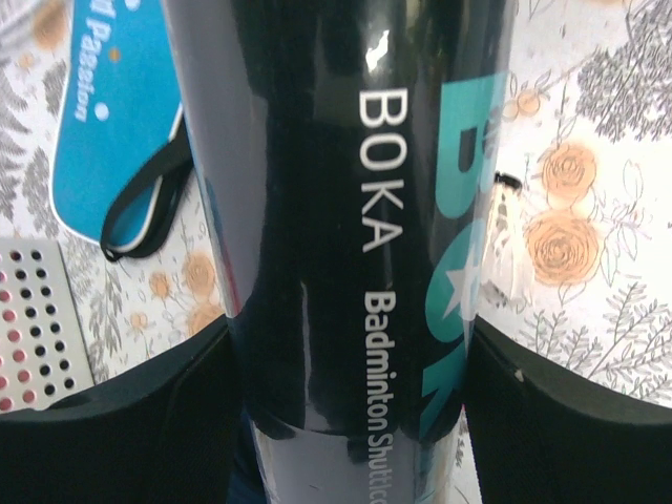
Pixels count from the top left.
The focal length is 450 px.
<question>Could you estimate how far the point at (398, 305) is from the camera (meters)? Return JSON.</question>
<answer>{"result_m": 0.084}</answer>
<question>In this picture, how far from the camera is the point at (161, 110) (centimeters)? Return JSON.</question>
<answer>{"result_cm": 30.4}</answer>
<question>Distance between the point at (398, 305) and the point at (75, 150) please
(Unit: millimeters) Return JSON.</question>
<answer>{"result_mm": 330}</answer>
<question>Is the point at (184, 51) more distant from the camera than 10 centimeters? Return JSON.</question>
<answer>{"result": false}</answer>
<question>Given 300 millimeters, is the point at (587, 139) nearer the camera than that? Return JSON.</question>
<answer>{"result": true}</answer>
